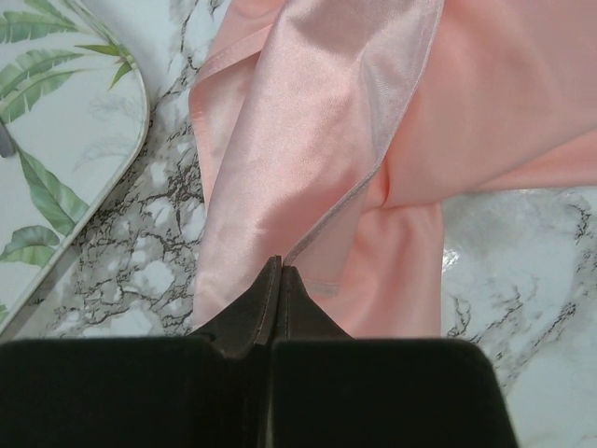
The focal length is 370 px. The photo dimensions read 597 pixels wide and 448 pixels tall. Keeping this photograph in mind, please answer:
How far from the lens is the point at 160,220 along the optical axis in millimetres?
234

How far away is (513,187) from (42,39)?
28.5cm

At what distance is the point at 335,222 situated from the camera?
7.46 inches

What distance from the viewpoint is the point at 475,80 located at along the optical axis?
0.169 meters

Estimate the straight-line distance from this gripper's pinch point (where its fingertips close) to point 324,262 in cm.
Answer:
5.1

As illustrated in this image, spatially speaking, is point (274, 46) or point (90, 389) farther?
point (274, 46)

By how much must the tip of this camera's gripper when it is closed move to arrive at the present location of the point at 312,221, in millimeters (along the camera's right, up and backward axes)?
(12, 22, -37)

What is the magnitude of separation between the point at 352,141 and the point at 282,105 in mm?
39

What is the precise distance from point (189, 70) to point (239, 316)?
6.83 inches

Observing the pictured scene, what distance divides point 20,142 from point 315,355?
0.924ft

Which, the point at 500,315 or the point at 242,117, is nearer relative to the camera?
the point at 242,117

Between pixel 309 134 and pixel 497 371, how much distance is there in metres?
0.175

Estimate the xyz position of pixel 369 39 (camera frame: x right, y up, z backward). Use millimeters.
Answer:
(33, 90, -173)

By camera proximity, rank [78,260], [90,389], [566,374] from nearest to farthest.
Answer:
[90,389] → [566,374] → [78,260]

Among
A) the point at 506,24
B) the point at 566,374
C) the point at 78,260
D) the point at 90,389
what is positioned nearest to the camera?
the point at 90,389

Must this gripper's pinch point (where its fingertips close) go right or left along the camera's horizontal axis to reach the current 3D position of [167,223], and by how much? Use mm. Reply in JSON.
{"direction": "left", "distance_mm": 79}

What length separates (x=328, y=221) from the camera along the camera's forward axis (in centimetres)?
18.7

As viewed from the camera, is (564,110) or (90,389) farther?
(564,110)

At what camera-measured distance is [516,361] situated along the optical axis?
21.1cm

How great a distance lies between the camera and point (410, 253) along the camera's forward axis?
0.659ft

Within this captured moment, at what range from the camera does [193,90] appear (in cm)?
20.3

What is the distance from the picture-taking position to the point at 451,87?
0.561ft

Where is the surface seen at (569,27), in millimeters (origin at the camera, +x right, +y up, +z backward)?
(119, 89, -161)

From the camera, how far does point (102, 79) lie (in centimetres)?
21.8

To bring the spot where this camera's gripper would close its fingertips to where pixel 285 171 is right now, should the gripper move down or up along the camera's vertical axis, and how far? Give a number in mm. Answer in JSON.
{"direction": "up", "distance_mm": 47}

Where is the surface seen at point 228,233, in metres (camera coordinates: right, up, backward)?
(-0.037, -0.003, -0.188)

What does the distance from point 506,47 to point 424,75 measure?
36 millimetres
